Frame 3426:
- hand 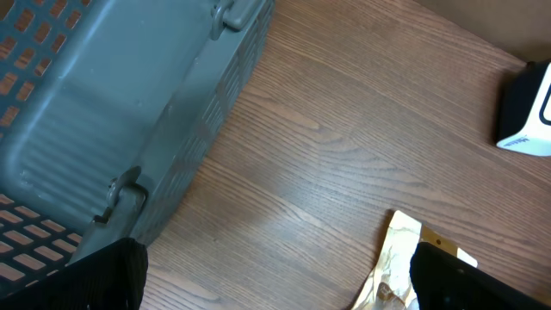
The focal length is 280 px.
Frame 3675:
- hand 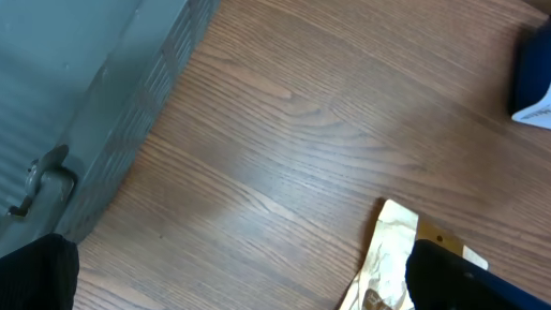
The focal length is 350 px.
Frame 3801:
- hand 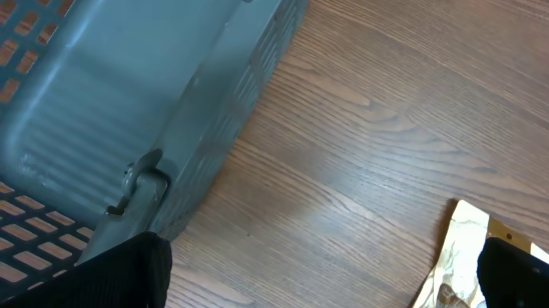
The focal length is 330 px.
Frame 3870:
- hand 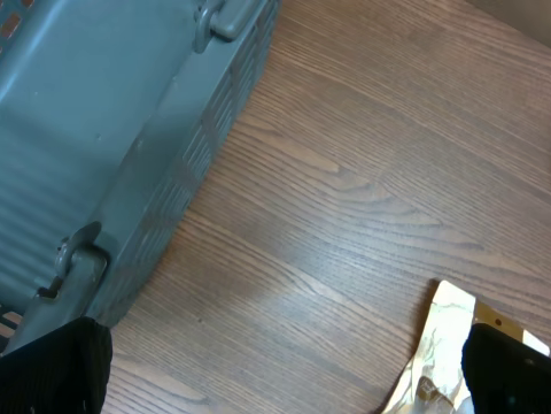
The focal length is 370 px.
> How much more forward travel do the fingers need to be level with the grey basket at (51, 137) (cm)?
Approximately 31.5 cm.
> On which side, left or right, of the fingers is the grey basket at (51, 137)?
Left, judging by the image.
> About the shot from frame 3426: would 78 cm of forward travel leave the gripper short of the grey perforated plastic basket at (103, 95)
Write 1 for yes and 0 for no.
0
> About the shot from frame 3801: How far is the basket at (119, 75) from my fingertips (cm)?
40.2 cm in a straight line.
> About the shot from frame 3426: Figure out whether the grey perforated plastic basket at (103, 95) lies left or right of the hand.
Left, no doubt.
